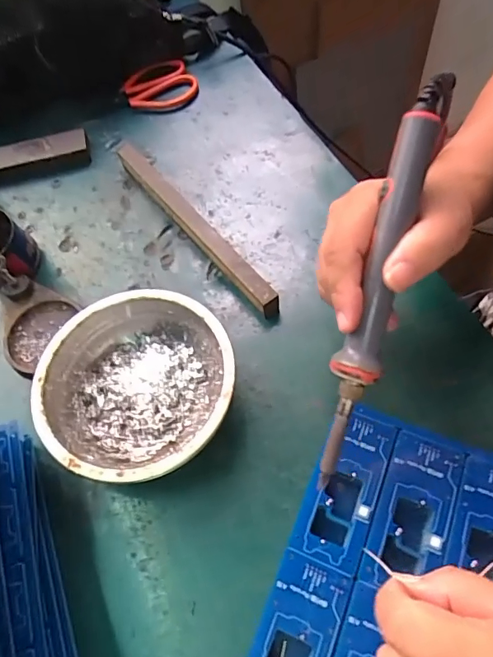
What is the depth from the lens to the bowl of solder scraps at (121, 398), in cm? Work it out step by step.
Edges: (30, 387), (234, 385)
Physical size across the line of sight ≈ 13.8 cm
Size in pixels = √((234 − 30)² + (387 − 385)²) = 204 px
Focal length ≈ 460 px
Depth = focal length × physical size / size in pixels = 460 × 13.8 / 204 = 31.1 cm
